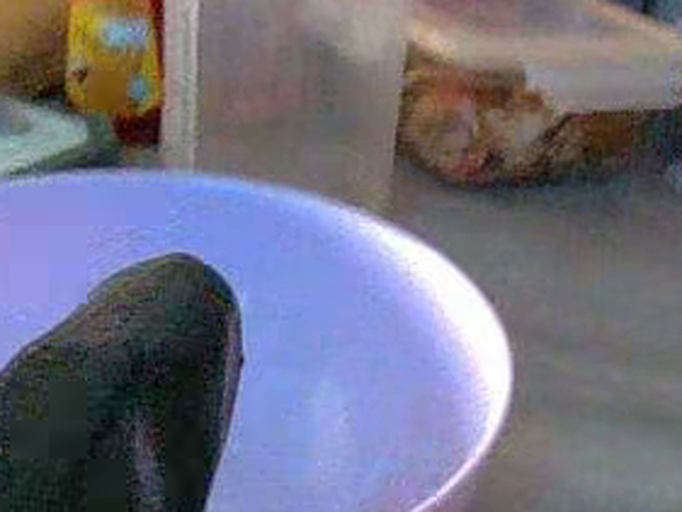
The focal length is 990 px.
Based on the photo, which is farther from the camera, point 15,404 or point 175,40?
point 175,40

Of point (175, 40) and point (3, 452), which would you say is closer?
point (3, 452)

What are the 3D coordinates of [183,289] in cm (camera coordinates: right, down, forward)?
(-1.4, 0.3, 9.1)

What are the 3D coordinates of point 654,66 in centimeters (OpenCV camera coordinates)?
(13.3, -8.1, 40.5)

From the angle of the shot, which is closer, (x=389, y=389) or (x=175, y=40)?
(x=389, y=389)

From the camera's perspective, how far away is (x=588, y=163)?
1.454ft

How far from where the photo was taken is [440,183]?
424 mm

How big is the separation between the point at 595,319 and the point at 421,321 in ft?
0.402

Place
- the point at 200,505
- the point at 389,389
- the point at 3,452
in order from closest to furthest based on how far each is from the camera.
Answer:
the point at 3,452, the point at 200,505, the point at 389,389

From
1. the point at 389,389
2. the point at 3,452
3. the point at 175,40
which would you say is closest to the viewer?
the point at 3,452

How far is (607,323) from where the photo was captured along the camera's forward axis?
0.333m

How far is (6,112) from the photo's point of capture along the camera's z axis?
1.298 feet

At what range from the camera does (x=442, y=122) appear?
16.49 inches

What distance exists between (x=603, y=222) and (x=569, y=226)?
0.064ft

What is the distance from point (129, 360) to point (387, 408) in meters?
0.166

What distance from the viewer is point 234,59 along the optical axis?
1.052ft

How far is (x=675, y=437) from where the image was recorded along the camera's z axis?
274 millimetres

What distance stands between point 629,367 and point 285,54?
0.149 m

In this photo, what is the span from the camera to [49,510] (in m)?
0.064

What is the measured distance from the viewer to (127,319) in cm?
8.2

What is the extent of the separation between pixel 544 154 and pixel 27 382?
1.229ft

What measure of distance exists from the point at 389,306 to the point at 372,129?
0.342 ft

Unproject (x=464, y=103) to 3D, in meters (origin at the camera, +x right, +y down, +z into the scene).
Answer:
(0.053, -0.065, 0.413)
